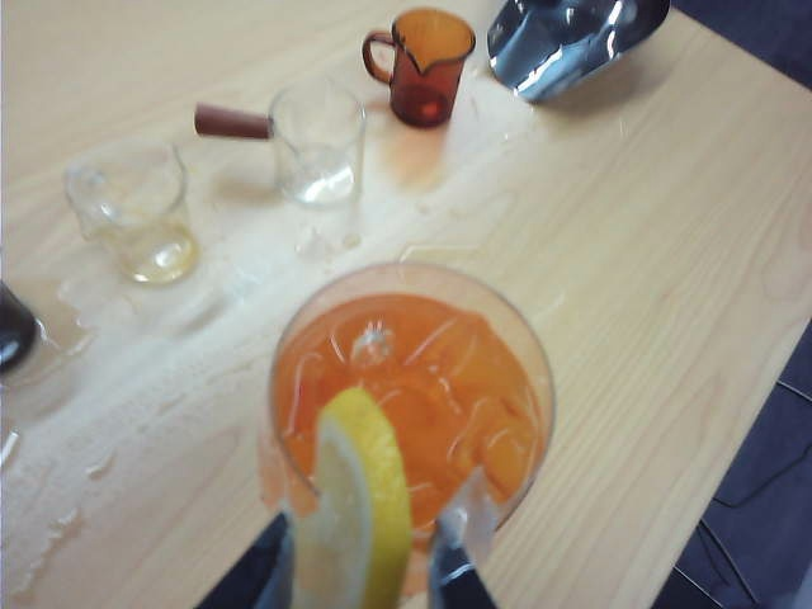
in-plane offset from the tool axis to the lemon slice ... Left: 0.1 centimetres, down: 0.1 centimetres
